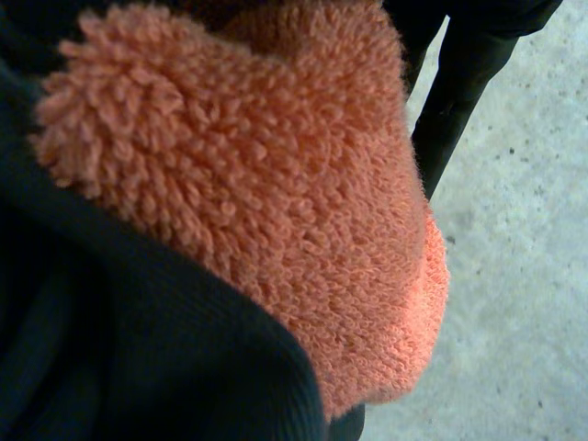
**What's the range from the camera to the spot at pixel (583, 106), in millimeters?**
about 474 mm

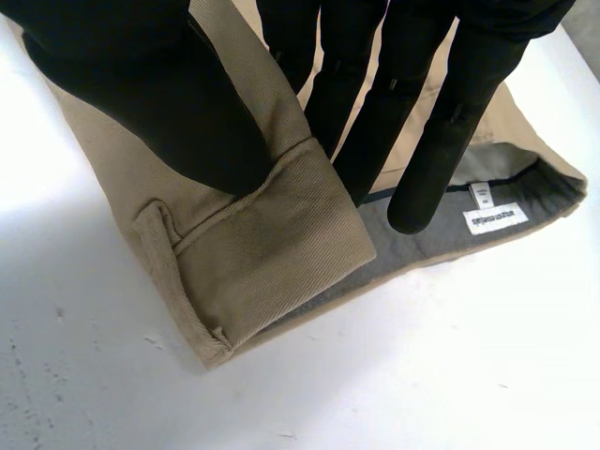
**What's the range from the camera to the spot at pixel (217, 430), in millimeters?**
about 133 mm

